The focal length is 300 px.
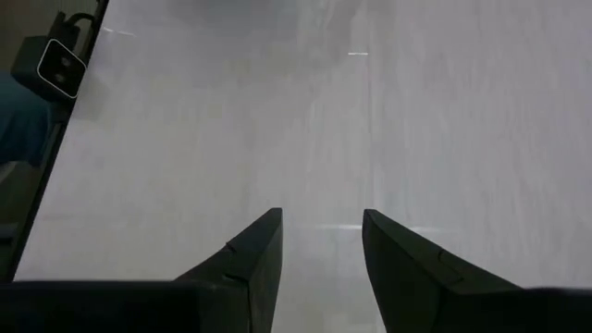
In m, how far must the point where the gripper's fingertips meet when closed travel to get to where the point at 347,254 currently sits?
0.159

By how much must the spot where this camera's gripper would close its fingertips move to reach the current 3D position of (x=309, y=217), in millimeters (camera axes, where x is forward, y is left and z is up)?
(157, 0, -26)

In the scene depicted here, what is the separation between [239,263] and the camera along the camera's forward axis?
0.065 m

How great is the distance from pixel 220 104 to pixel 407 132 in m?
0.189

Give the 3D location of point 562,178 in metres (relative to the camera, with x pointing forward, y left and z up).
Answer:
(0.267, -0.239, -0.009)

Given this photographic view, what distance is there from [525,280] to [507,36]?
0.251 metres

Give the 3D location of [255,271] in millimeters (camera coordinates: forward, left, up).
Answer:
(63, 9, -22)

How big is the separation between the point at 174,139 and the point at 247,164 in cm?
7.9

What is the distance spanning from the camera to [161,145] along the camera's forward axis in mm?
294

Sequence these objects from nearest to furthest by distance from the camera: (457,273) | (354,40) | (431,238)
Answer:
(457,273), (431,238), (354,40)

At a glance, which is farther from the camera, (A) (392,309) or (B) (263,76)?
(B) (263,76)

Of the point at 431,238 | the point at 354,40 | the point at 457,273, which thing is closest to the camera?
the point at 457,273

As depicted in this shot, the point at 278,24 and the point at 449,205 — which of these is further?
the point at 278,24

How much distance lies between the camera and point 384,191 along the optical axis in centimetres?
27.1

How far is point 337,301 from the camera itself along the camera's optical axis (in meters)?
0.243

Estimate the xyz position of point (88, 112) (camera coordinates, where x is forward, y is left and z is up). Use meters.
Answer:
(0.309, 0.219, 0.058)

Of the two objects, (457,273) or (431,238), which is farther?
(431,238)

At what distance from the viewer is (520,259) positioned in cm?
24.6

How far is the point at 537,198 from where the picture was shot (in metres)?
0.262

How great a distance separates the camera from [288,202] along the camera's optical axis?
271 mm

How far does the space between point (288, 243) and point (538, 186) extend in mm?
230

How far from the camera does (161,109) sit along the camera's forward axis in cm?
30.7

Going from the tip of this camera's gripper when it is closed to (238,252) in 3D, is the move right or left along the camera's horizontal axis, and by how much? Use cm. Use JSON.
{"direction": "left", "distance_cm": 2.5}

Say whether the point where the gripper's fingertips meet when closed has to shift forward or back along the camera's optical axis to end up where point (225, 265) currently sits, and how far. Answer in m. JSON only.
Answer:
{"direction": "back", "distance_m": 0.045}

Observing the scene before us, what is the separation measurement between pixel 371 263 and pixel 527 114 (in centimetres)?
29.2

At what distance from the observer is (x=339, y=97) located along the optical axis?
0.999ft

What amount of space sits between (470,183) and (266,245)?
0.255 metres
